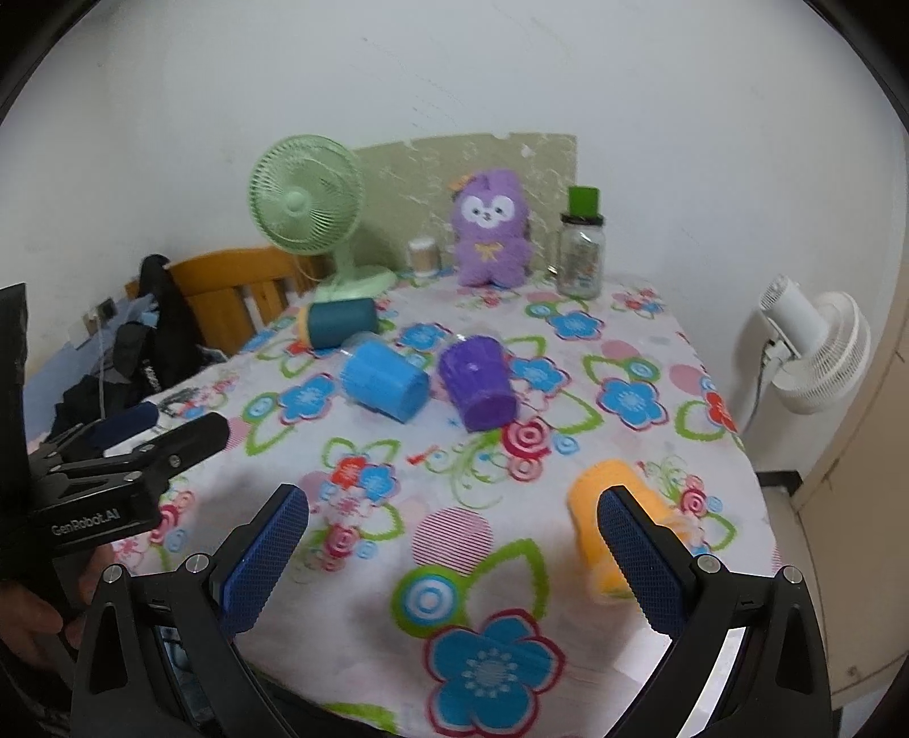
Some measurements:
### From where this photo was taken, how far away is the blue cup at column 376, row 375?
32.8 cm

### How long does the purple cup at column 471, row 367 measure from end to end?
8.7 cm

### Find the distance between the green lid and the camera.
45.4 cm

